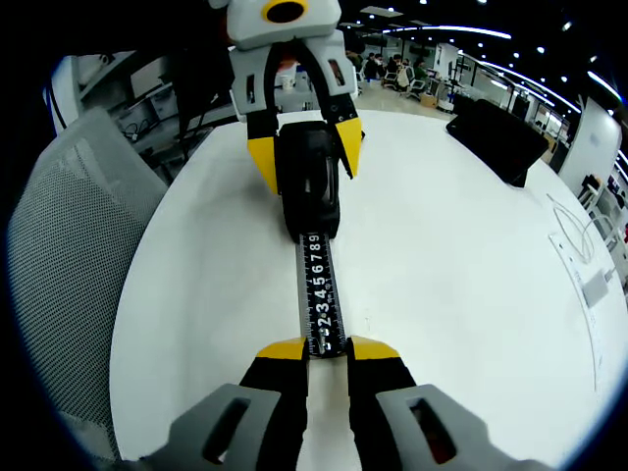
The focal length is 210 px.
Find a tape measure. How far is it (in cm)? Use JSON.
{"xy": [321, 314], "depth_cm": 12.7}
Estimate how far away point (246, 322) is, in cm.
13.2
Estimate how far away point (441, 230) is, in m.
0.184
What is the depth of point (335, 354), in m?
0.111
